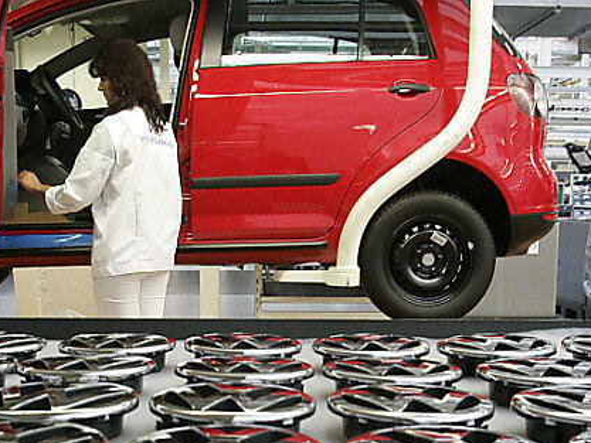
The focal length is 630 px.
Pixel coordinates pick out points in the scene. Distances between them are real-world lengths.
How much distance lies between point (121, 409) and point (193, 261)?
2.04 metres

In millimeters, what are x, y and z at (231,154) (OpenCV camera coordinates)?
(-278, -277, 2665)

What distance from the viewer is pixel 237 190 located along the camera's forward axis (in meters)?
2.68

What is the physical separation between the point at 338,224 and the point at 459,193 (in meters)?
0.60

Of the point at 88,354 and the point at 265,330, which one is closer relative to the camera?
the point at 88,354

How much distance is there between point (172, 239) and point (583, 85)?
1741 cm

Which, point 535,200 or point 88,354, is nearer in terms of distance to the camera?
point 88,354

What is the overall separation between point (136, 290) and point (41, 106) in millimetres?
1672

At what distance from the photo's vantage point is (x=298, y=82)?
273 cm

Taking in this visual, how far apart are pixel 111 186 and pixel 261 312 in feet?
8.78

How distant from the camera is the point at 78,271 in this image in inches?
151

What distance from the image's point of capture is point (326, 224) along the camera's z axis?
2.79 metres

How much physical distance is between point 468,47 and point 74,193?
173 centimetres

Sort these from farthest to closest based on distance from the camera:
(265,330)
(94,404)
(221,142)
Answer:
(221,142) → (265,330) → (94,404)

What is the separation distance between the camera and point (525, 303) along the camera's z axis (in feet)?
16.5

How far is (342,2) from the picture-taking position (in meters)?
2.88

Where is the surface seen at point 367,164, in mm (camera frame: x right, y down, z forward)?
(271, -232, 2778)

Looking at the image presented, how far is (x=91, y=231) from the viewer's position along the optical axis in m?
2.62

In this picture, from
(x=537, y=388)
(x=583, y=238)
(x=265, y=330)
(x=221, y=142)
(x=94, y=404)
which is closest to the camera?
(x=94, y=404)

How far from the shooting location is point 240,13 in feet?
9.15

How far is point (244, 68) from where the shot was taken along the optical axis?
8.90 ft

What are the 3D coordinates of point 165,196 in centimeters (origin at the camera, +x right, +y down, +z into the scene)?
(-46, -9, 219)

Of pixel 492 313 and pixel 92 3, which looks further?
pixel 492 313
